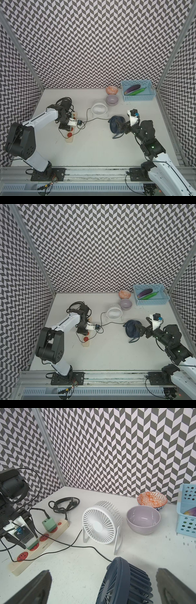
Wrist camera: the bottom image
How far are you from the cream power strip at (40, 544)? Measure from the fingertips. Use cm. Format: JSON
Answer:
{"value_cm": 39.0}
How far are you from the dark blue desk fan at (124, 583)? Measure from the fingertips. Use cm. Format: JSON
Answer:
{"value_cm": 10.0}
